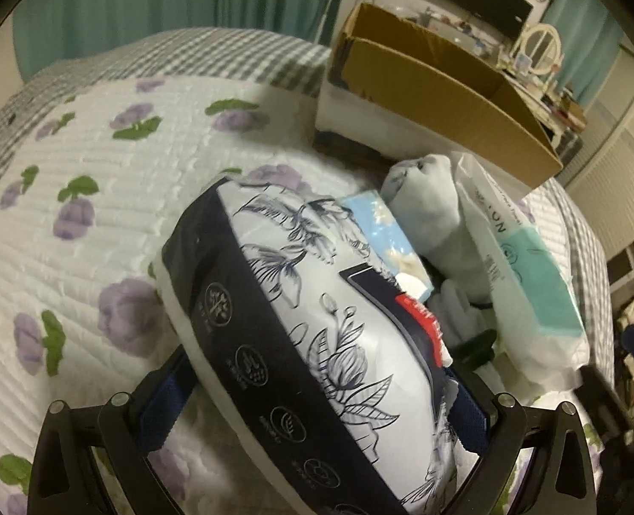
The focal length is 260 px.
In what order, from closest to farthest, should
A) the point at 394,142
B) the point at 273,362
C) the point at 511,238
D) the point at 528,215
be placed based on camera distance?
the point at 273,362, the point at 511,238, the point at 394,142, the point at 528,215

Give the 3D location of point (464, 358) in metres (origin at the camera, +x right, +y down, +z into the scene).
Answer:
(0.090, 0.060, 0.133)

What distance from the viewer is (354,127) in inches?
7.02

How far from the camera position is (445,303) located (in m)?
0.152

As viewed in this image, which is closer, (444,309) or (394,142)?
(444,309)

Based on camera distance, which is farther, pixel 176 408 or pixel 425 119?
pixel 425 119

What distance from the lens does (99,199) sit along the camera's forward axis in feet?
0.468

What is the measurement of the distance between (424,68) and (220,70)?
24.5 cm

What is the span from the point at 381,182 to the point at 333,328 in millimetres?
175

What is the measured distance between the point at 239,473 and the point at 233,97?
0.299 metres

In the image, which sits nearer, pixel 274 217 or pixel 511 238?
pixel 274 217

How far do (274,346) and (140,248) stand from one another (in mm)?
120

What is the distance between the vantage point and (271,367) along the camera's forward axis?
64mm

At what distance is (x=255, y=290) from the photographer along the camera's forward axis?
0.066m

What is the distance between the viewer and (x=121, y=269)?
4.83 inches

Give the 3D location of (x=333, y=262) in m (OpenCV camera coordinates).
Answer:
(0.005, 0.001, 0.073)

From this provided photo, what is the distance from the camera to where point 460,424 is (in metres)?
0.066

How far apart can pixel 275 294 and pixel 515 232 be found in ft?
0.507

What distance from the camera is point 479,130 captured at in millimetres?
151

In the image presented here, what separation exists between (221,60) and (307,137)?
20.0cm

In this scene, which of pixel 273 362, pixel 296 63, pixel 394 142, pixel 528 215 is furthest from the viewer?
pixel 296 63

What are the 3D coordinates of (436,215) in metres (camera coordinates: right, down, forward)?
(0.075, -0.027, 0.151)

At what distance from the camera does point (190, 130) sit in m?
0.188
